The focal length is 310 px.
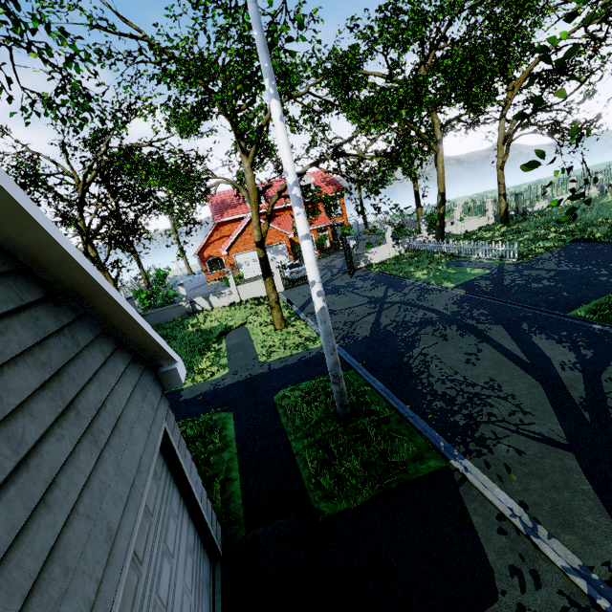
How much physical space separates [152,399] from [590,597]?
5950 mm

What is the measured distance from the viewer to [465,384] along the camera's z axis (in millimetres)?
8039

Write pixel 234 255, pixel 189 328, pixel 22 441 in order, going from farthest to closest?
pixel 234 255 → pixel 189 328 → pixel 22 441

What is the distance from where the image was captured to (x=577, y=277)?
12617 millimetres

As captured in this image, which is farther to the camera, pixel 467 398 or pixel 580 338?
pixel 580 338

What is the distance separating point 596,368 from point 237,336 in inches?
520

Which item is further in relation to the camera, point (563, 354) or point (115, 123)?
point (563, 354)

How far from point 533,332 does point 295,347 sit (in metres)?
8.16

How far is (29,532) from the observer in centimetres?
161

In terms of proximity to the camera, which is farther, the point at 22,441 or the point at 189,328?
the point at 189,328

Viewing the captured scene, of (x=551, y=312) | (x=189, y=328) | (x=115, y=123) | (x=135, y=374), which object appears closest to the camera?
(x=135, y=374)

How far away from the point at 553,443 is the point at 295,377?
21.9ft

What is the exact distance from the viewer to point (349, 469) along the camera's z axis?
625 cm

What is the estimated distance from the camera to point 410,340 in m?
11.0

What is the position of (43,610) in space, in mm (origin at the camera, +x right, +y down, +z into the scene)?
(-1324, 1537, 1544)

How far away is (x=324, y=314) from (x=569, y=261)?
1441cm

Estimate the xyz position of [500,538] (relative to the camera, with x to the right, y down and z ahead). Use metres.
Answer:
(2.89, 3.46, 4.55)

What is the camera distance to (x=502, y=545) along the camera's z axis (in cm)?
446

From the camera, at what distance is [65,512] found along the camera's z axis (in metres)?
1.88

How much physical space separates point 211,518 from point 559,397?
7.60 m

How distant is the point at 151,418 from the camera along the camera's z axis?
12.0ft

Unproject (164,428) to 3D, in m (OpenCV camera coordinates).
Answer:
(-1.85, 1.61, 4.01)

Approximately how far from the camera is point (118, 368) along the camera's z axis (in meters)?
3.22
